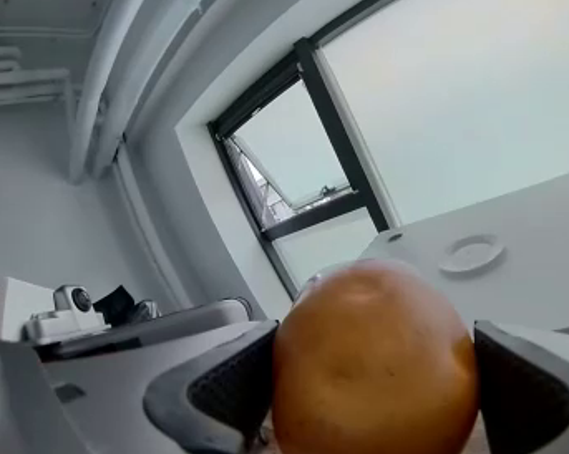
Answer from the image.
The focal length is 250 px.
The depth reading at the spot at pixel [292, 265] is 72 inches.
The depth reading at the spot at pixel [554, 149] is 23 inches.
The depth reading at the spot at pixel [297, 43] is 42 inches.
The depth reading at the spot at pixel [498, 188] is 32 inches.
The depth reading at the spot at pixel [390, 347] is 3 inches.
